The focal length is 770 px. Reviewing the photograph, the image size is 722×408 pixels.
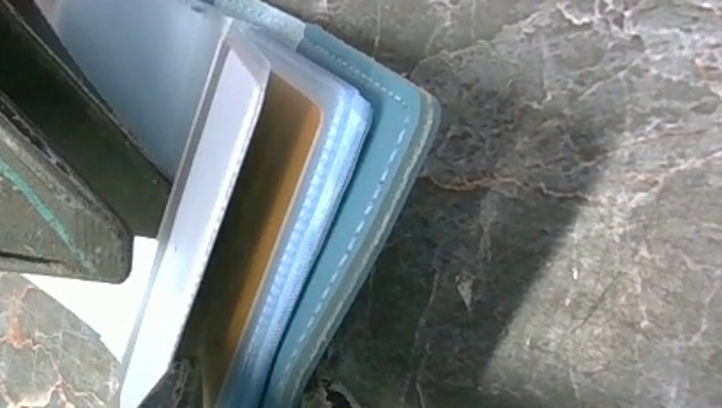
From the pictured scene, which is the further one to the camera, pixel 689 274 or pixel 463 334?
pixel 463 334

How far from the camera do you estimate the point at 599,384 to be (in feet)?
0.409

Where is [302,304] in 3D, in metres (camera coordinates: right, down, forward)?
(-0.010, 0.017, 0.128)

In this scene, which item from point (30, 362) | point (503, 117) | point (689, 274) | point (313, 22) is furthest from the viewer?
point (30, 362)

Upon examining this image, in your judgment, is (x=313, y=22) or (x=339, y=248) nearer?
(x=339, y=248)

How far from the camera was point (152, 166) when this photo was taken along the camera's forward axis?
0.186 metres

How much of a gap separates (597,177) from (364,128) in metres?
0.039

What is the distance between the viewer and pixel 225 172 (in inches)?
5.50

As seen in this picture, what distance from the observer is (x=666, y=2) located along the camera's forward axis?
0.125 metres

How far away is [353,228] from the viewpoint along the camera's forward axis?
0.402 feet

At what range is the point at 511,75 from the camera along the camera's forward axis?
140mm

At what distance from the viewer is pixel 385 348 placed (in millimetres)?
152

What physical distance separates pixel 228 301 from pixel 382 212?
38 millimetres

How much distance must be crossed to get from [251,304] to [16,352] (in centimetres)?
16.0

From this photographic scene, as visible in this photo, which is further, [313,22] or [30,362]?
[30,362]

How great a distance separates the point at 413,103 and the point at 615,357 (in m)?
0.051

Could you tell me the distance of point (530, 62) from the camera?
138 mm

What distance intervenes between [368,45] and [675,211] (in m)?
0.069

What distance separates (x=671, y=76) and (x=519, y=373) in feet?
0.172

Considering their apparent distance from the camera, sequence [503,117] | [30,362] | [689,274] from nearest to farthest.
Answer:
[689,274]
[503,117]
[30,362]

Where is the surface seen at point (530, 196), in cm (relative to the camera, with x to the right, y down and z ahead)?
(2.8, -0.1, 13.5)

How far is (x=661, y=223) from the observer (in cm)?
12.2

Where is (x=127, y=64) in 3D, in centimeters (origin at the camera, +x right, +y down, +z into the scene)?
(-6.2, -3.7, 20.2)
